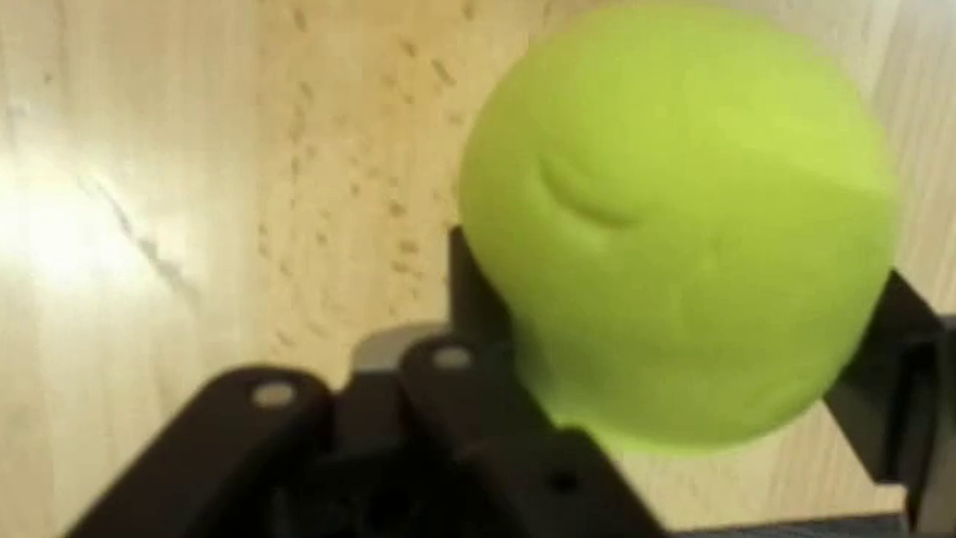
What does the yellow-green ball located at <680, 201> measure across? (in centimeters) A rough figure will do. Just about 5 cm.
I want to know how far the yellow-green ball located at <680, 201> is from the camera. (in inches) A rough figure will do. Looks like 5 in.
